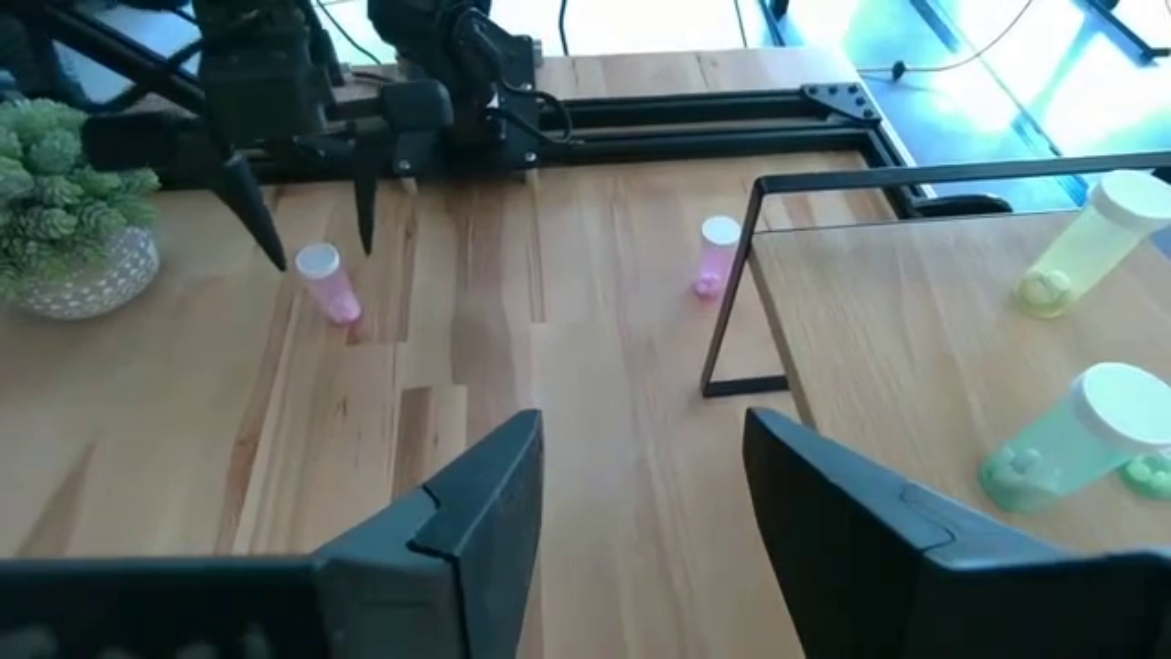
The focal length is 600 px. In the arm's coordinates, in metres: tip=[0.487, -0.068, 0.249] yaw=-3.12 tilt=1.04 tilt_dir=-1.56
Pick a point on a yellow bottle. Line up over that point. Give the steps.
Yellow bottle: at (1124, 213)
Spot straight below the gripper: below the picture
Error right in the picture ≈ 0.184 m
Error up in the picture ≈ 0.115 m
Picture right, in the arm's axes = (cos(yaw), sin(yaw)) = (cos(-3.12), sin(-3.12)) = (-1.000, -0.022)
Picture up, in the arm's axes = (-sin(yaw), cos(yaw)) = (0.022, -1.000)
Move = error right × picture right + error up × picture up = 0.184 × (-1.000, -0.022) + 0.115 × (0.022, -1.000) = (-0.181, -0.119) m
New position = tip + move = (0.487, -0.068) + (-0.181, -0.119) = (0.306, -0.187) m
Distance to move = √((-0.181)² + (-0.119)²) = 0.217 m
Already lined up (within 0.02 m)? 0.217 ≥ 0.02, so no
